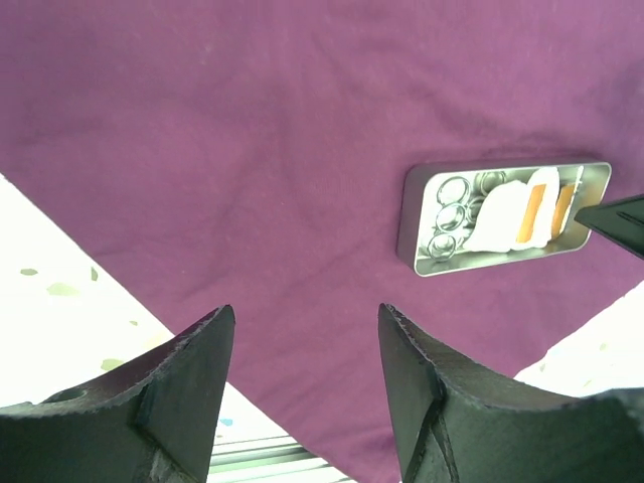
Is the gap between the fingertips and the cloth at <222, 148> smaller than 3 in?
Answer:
nope
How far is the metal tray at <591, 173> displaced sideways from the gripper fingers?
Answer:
About 10.0 in right, I think.
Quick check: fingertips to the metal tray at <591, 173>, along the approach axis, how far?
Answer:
8.2 in or so.
